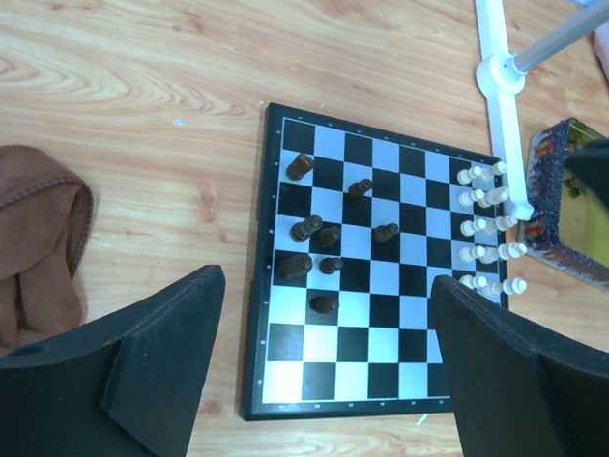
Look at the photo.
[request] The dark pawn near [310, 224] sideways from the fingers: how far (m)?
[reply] left by 0.016m
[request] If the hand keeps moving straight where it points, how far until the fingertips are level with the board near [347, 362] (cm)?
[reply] 6.6cm
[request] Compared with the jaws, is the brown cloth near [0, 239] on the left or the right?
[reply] left
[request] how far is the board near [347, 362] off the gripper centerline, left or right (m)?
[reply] right by 0.016m
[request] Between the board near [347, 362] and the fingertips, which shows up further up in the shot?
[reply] the fingertips
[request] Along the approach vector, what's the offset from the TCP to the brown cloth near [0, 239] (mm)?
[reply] 81mm
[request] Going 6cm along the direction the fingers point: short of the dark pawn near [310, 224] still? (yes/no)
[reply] yes
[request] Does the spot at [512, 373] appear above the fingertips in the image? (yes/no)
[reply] no
